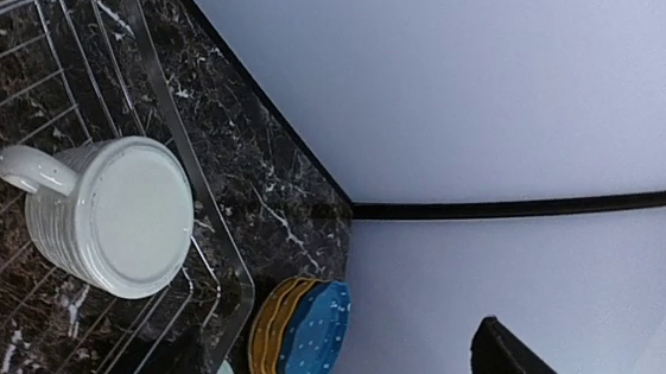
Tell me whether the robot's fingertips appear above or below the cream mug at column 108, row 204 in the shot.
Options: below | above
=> below
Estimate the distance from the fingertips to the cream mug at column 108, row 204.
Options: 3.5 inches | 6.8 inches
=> 6.8 inches
